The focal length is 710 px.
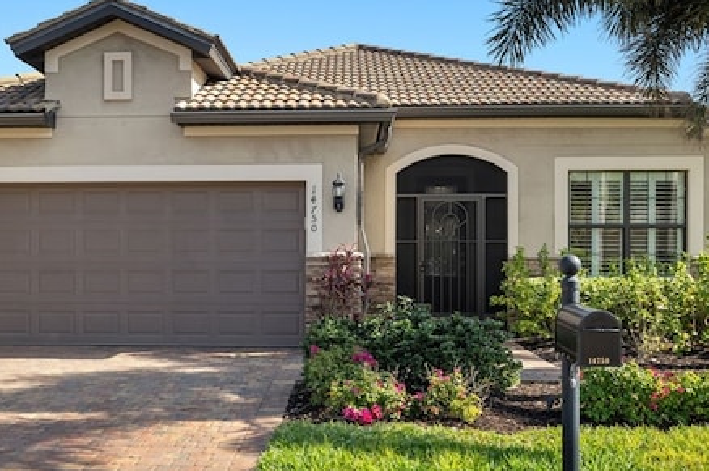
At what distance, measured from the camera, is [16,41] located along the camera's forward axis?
35.6ft

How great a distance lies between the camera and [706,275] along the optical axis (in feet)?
37.5

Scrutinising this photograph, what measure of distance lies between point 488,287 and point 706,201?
4.45 meters

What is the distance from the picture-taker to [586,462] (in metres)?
5.53

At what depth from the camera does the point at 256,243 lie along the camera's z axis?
37.5ft

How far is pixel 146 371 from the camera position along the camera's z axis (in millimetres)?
9315

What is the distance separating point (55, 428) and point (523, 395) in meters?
4.97

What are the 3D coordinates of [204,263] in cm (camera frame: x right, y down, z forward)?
(-243, 45, 1136)

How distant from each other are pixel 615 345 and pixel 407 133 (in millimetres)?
10810

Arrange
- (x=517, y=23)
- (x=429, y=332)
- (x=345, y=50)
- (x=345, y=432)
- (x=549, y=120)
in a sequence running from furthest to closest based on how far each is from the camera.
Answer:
(x=345, y=50), (x=549, y=120), (x=517, y=23), (x=429, y=332), (x=345, y=432)

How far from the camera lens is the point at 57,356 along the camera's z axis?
1032cm

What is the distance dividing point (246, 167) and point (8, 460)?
21.3 ft

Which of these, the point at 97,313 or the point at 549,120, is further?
the point at 549,120

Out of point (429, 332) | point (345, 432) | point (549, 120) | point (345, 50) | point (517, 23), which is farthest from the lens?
point (345, 50)

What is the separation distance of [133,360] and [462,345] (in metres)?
4.99

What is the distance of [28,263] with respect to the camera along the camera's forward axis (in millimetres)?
11272

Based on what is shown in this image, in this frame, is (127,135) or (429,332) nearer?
(429,332)

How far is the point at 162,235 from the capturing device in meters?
11.4

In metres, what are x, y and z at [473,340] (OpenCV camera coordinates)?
(1.28, 1.15, 7.84)

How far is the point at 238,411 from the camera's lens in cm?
728

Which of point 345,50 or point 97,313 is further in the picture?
point 345,50

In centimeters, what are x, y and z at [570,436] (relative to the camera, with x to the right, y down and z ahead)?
(115, 108, 389)

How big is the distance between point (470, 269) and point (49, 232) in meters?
7.85
